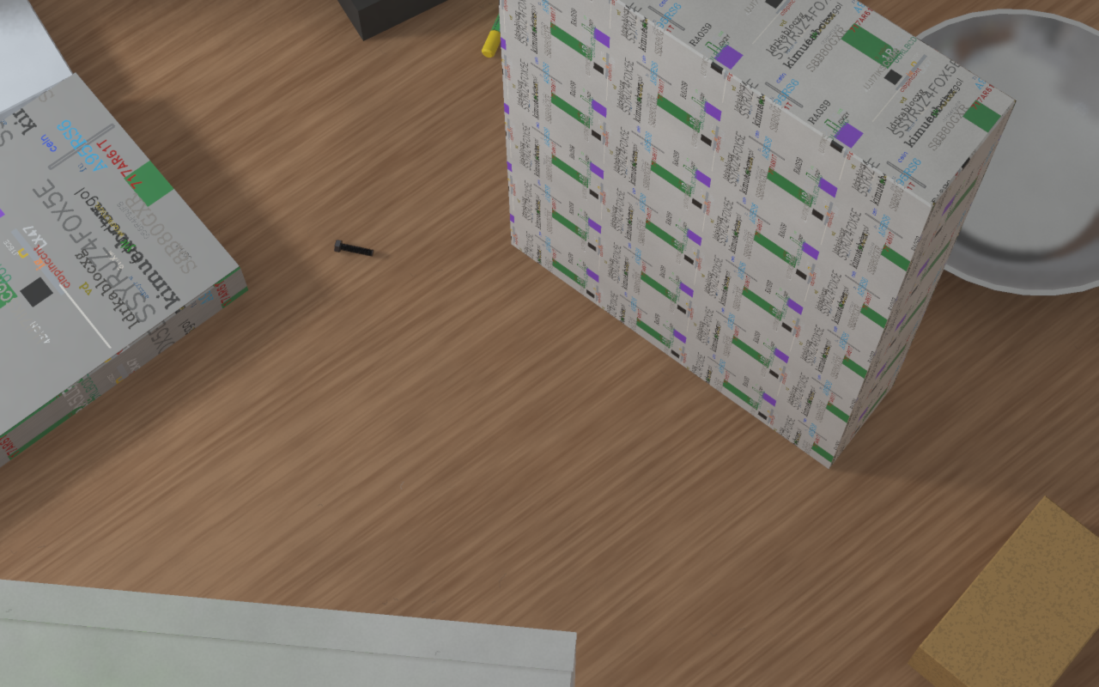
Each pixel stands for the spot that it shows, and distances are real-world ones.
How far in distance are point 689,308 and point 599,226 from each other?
0.058 m

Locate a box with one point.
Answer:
(747, 186)

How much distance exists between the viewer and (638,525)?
3.010 ft

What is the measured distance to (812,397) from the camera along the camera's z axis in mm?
873

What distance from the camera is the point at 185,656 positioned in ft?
1.852

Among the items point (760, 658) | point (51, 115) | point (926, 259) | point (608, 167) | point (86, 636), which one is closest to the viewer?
point (86, 636)

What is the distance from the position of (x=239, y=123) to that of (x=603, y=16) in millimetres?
342

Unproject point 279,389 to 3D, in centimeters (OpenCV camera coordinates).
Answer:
(-13.7, 2.3, 94.7)

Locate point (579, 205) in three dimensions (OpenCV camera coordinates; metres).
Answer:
(0.014, -0.065, 0.881)

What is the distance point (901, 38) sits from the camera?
700 millimetres

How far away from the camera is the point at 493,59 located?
1.024m

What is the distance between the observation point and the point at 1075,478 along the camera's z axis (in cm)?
92.6

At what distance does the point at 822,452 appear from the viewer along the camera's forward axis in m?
0.917

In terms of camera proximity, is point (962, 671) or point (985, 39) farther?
point (985, 39)

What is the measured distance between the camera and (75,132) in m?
0.976

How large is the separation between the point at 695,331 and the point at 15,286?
0.342m

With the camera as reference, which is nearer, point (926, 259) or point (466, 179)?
point (926, 259)

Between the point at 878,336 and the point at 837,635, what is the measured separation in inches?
7.25
